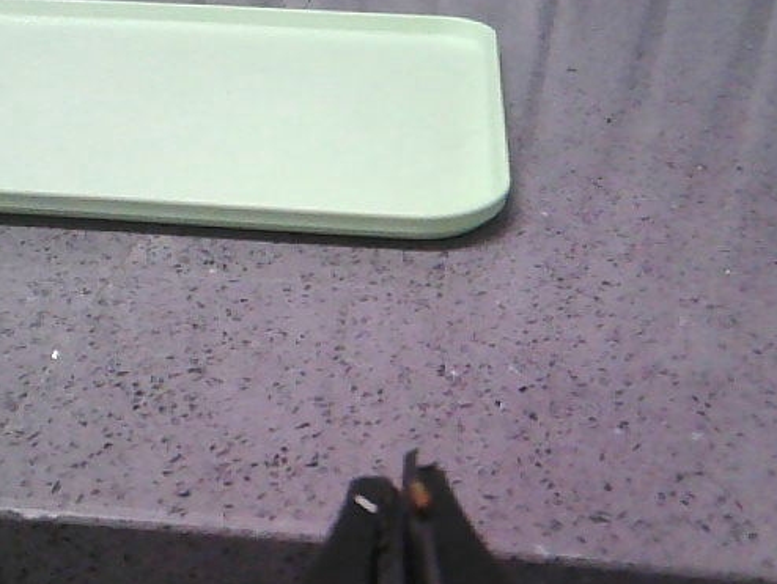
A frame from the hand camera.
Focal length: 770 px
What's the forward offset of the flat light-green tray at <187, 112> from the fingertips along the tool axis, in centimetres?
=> 28.1 centimetres
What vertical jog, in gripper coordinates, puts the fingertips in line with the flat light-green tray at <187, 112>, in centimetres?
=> up 3.4 centimetres
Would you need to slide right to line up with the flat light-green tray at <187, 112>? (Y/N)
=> N
